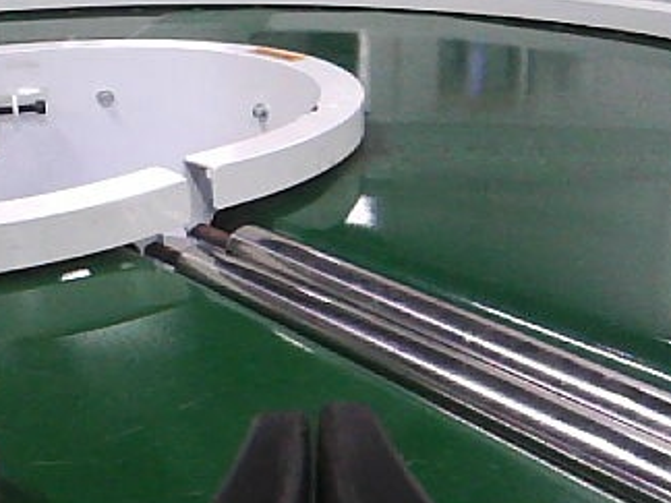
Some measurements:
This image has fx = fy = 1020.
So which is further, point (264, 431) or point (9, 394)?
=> Point (9, 394)
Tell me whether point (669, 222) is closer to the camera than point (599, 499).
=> No
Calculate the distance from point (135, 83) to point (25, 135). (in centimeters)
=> ~13.6 cm
